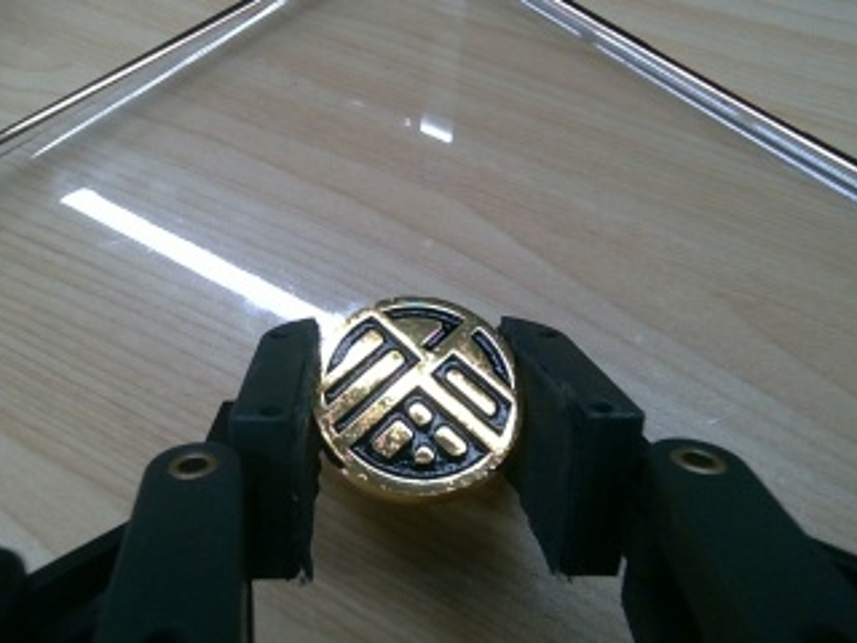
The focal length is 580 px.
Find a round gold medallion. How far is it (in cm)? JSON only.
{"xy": [416, 392], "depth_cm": 8.9}
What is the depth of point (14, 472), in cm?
11.7
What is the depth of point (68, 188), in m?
0.15
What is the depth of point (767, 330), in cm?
12.6
